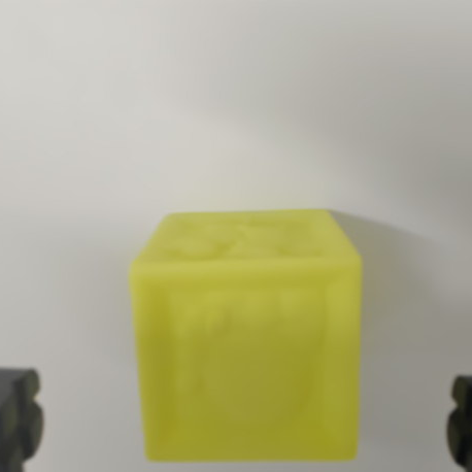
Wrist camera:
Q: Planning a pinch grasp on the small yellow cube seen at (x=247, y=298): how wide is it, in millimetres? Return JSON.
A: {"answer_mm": 54}
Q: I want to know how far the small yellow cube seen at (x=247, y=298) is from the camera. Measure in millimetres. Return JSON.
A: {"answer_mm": 124}
